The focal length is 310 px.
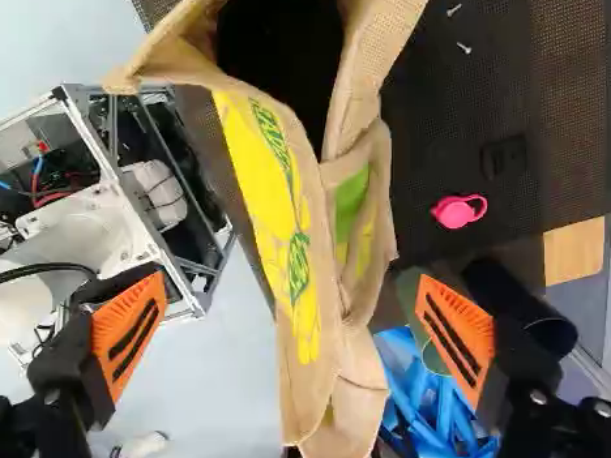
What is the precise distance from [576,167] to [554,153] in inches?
1.98

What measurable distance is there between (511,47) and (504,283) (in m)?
0.356

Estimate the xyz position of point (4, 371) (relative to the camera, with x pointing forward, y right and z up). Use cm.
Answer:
(154.3, -155.5, -73.8)

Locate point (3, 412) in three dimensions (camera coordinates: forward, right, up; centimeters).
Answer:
(9.8, -9.9, -6.1)

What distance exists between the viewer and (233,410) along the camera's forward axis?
5.437ft

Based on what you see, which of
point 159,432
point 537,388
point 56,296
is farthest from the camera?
point 159,432

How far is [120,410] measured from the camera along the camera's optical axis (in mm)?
1660

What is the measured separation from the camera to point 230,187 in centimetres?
49.6

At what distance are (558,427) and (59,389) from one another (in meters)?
0.165

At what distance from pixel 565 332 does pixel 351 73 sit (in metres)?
0.489

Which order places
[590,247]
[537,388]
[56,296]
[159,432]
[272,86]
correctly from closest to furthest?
[537,388], [272,86], [56,296], [590,247], [159,432]

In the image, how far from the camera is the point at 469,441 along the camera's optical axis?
153.1 centimetres

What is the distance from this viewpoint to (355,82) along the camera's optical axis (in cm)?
19.2

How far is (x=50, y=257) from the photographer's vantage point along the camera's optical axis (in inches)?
19.17

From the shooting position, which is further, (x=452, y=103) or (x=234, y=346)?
(x=234, y=346)

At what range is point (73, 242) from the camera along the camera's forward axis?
0.537m

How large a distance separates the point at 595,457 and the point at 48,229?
70.2 cm

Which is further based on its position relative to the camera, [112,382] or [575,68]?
[575,68]

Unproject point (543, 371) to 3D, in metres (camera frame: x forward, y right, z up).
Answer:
(0.116, 0.085, -0.051)

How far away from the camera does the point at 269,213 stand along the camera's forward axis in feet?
1.297

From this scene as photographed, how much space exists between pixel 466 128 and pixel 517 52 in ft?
0.390

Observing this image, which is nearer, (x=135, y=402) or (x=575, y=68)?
(x=575, y=68)

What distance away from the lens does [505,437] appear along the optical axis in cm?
9.7
